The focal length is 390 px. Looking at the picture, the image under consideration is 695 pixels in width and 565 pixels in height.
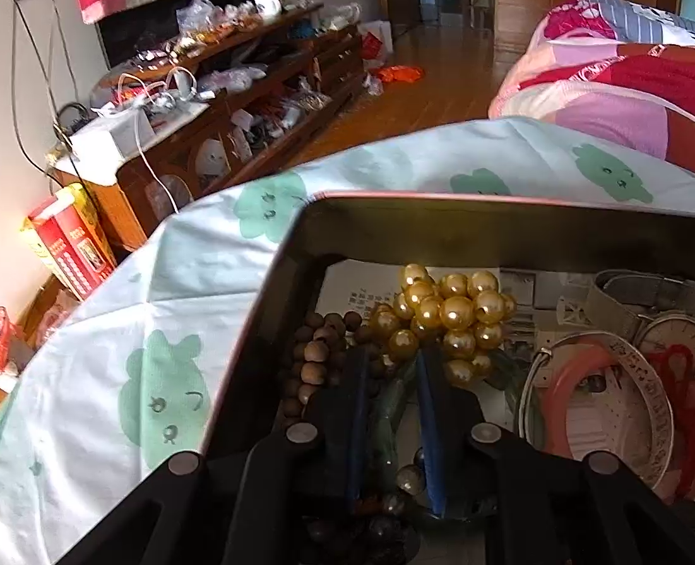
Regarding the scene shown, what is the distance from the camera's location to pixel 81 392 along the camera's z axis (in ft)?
0.492

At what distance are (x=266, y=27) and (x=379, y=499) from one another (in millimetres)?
1368

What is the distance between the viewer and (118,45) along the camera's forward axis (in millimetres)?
945

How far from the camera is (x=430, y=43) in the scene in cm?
259.6

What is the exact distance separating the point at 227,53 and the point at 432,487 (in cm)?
148.4

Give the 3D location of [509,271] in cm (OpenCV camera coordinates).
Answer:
(7.5, -0.4, 17.0)

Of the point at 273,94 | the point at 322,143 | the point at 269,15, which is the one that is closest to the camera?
the point at 269,15

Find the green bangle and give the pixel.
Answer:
(387, 422)

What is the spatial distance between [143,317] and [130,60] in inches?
50.92

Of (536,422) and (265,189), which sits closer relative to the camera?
(536,422)

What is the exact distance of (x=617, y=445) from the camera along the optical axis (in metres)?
0.109

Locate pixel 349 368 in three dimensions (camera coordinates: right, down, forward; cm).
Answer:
(0.0, 2.5, 11.0)

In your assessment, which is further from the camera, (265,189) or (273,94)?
(273,94)

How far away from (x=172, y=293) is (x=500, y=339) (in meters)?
0.153

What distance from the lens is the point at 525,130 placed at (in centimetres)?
24.0

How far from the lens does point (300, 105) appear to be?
147.9cm

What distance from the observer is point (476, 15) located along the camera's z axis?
2946 mm

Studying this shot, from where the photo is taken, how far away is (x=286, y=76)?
1.333m
